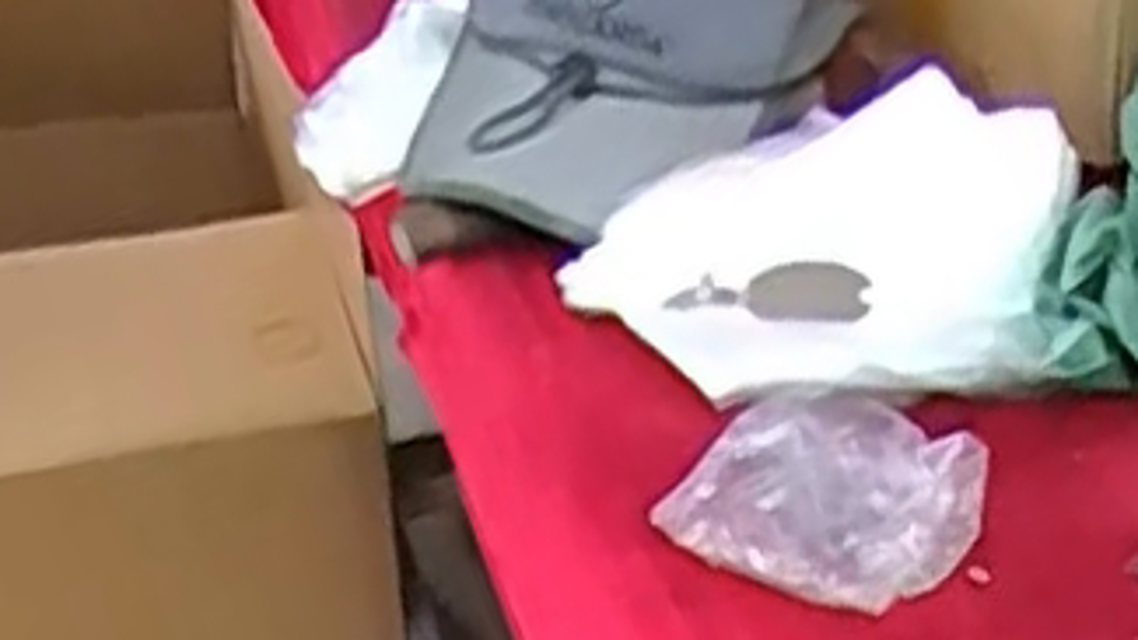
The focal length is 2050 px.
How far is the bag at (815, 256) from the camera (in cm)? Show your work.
Edge pixels: (559, 269), (1054, 243)
Actual size ≈ 21.6 cm
Apparent size = √((1054 − 559)² + (269 − 243)²) = 496 px
Distance from the camera = focal length × actual size ÷ apparent size = 2050 × 21.6 ÷ 496 = 89.3 cm
